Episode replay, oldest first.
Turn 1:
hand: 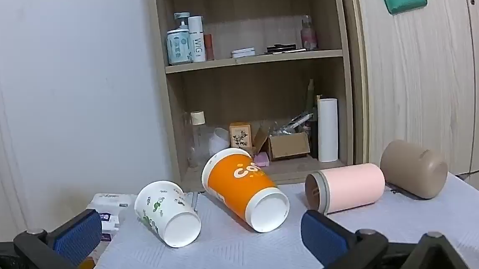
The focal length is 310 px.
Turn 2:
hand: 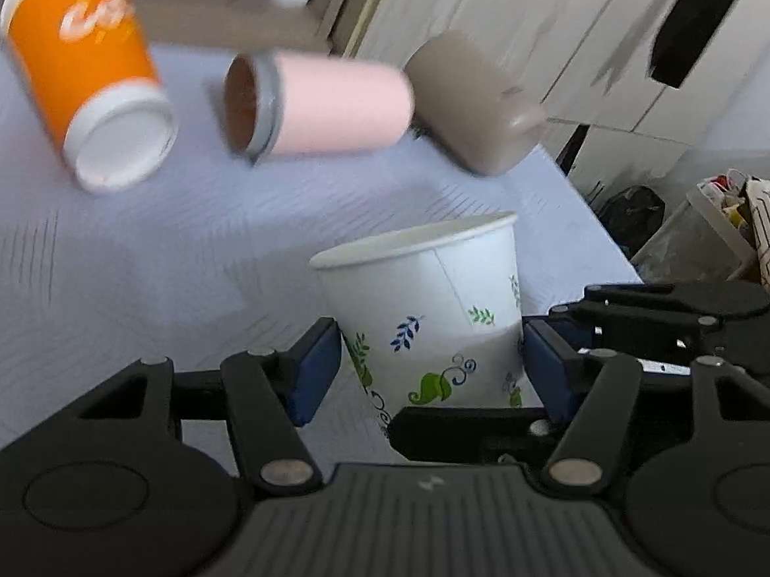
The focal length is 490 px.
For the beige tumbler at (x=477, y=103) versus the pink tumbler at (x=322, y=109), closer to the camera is the pink tumbler.
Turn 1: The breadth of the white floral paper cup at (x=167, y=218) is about 6 cm.
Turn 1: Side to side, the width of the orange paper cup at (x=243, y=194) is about 7 cm.
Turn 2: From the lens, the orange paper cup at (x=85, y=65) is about 18 cm away.
